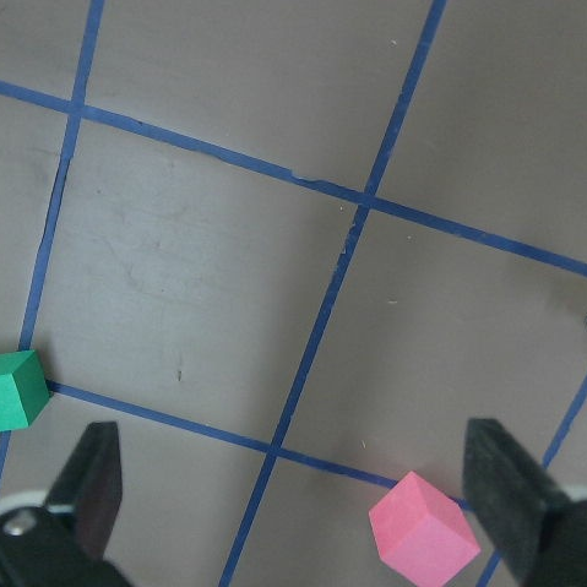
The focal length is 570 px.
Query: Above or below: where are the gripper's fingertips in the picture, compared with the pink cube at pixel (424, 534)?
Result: above
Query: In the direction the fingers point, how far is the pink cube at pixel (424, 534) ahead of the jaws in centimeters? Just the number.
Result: 26.2
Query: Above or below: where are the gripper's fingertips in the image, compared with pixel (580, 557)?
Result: above
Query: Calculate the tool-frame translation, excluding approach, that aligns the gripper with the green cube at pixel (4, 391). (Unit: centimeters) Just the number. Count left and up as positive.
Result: 20.9, -9.8
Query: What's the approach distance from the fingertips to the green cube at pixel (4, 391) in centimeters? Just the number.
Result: 26.8
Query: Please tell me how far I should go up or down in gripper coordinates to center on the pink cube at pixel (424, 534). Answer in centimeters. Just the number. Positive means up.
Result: -21.3
